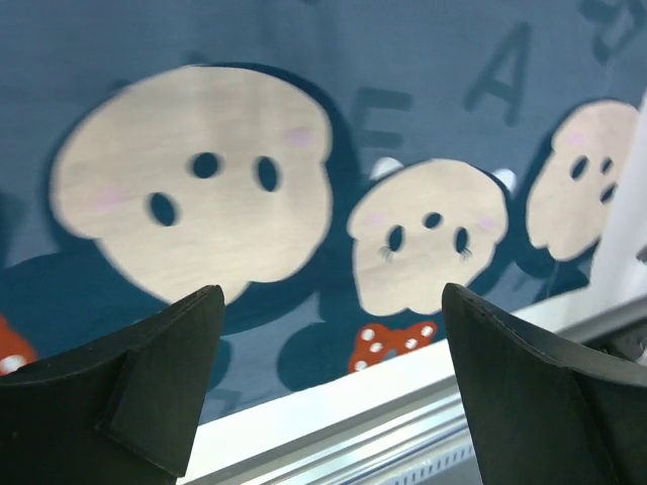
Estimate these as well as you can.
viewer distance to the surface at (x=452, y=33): 21.9 cm.
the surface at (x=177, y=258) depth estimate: 21.8 cm.
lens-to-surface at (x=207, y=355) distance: 13.1 cm.
